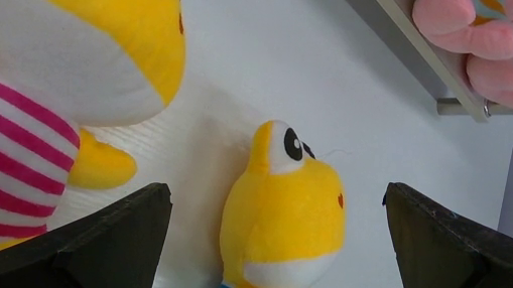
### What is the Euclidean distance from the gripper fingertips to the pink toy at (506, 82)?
About 344 mm

